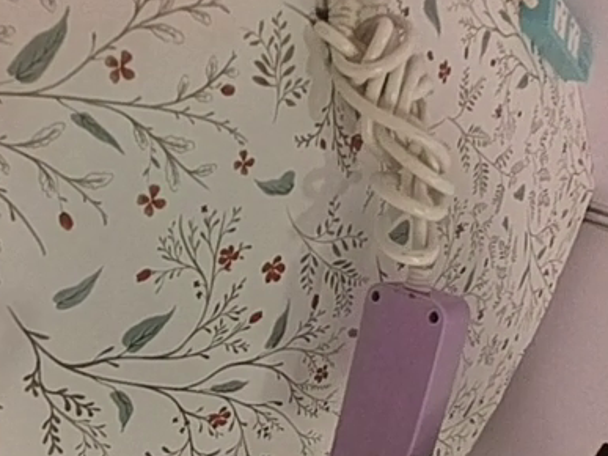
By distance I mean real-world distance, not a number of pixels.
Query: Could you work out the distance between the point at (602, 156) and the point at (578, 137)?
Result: 7.9 centimeters
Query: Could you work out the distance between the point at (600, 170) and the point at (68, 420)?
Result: 78.0 centimeters
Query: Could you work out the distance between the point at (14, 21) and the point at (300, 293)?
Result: 22.3 centimeters
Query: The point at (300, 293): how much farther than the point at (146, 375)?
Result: 6.8 centimeters
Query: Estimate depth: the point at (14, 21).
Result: 17.1 centimeters
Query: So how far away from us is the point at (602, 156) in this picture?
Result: 70.3 centimeters
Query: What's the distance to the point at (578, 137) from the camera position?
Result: 66.0 centimeters
